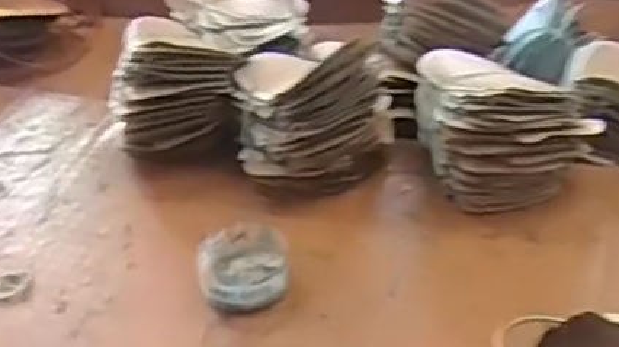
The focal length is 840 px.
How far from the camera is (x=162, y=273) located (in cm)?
62.0

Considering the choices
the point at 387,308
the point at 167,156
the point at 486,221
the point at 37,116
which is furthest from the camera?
the point at 37,116

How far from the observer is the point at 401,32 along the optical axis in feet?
2.583

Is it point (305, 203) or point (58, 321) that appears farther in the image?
point (305, 203)

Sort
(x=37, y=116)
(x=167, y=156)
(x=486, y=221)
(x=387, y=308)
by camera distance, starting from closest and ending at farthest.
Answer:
(x=387, y=308) < (x=486, y=221) < (x=167, y=156) < (x=37, y=116)

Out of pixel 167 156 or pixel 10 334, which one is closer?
pixel 10 334

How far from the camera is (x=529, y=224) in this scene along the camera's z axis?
0.639m

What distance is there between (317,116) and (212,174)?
0.368 feet

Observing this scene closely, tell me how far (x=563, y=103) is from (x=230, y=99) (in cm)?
26.8

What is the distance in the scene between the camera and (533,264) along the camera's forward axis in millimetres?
602

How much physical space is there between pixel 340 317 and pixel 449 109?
0.192m

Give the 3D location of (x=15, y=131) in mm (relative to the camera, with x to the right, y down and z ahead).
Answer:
(-278, -40, 803)

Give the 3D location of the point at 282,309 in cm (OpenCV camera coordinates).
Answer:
(-1.9, 9.5, 57.9)

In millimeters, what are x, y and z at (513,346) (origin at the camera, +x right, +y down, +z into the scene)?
(132, 112, 537)

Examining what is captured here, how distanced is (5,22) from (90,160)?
28.0 centimetres

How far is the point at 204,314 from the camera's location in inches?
22.92

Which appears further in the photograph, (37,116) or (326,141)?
(37,116)

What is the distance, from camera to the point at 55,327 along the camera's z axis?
23.09 inches

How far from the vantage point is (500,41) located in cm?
81.0

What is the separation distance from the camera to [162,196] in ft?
2.289

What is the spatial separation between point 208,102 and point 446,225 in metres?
0.223

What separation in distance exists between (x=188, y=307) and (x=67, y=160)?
9.57 inches

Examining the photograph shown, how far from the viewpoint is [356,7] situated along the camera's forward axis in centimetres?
92.6
